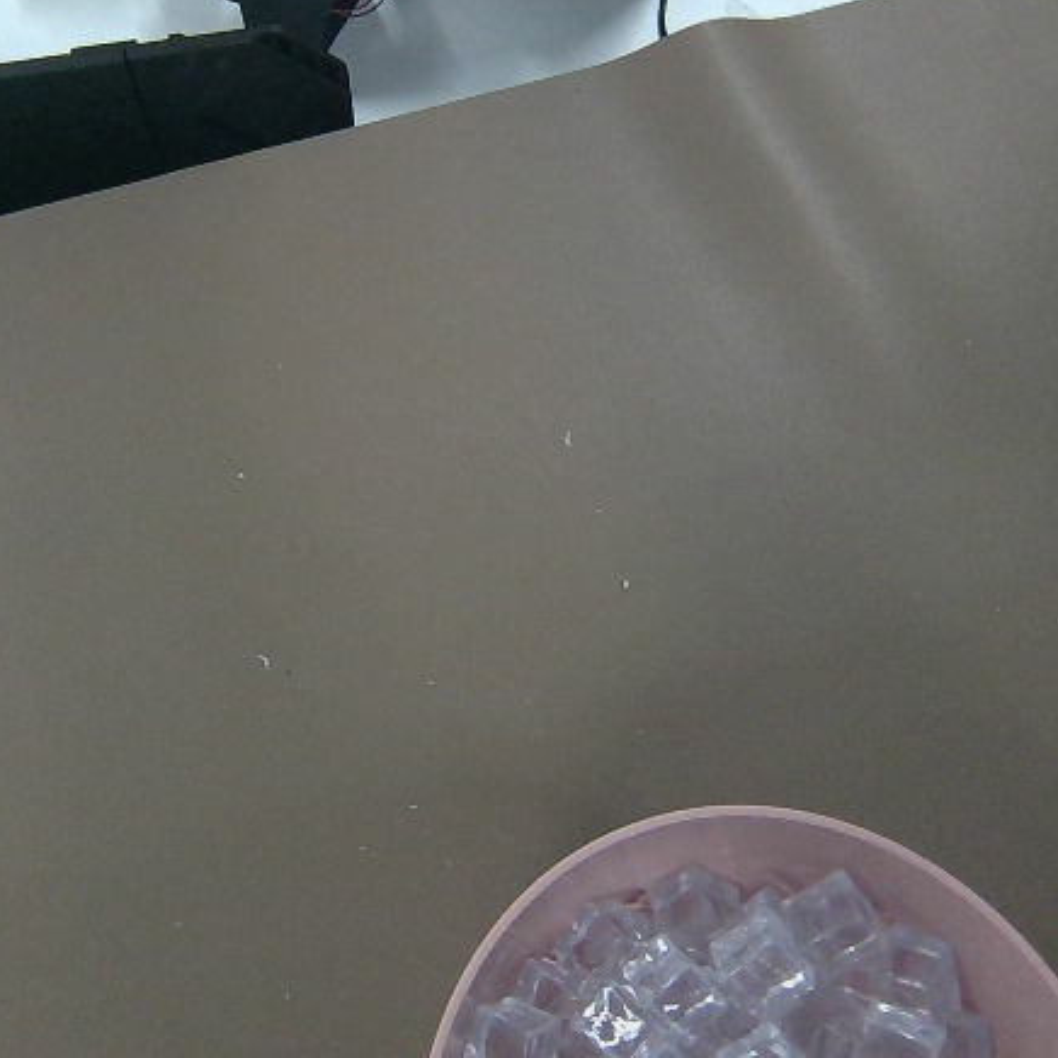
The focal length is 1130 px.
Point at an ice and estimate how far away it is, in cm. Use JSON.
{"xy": [692, 901], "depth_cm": 37.8}
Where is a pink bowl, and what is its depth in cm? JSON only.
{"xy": [755, 845], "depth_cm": 36.4}
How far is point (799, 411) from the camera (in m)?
0.51
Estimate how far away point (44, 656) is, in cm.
47.4
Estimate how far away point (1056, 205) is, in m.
0.55
